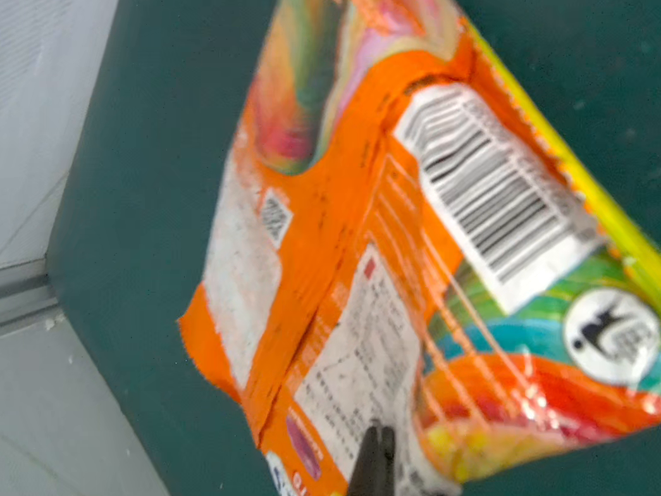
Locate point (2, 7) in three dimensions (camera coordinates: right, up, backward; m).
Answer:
(-0.123, 0.087, -0.177)

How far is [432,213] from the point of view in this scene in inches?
3.09

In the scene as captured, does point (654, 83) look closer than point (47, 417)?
Yes

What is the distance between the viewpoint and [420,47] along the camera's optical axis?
8.6 cm

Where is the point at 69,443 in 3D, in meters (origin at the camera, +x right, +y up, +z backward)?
(-0.159, -0.113, -0.307)

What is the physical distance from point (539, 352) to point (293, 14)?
99 millimetres

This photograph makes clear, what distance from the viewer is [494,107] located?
0.255ft

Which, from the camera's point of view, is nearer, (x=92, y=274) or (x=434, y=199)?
(x=434, y=199)

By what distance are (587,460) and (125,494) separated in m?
0.29

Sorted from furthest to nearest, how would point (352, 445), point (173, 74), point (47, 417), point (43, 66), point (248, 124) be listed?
point (47, 417)
point (43, 66)
point (173, 74)
point (248, 124)
point (352, 445)

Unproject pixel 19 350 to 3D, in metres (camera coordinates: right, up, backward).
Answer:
(-0.197, -0.061, -0.318)

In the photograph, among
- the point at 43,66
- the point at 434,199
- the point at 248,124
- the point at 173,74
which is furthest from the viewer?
the point at 43,66

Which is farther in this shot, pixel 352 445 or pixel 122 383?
pixel 122 383

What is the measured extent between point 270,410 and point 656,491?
0.10 meters

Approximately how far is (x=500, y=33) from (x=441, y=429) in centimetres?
8.5

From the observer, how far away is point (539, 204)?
0.220 feet

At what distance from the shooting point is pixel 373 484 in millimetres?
78

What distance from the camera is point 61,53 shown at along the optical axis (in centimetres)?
20.3

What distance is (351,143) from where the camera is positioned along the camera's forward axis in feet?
0.33

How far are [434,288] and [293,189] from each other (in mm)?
54

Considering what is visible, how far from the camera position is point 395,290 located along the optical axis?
0.09 m

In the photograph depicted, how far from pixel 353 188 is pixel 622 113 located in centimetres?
6.3

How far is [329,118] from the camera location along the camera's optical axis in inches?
4.11
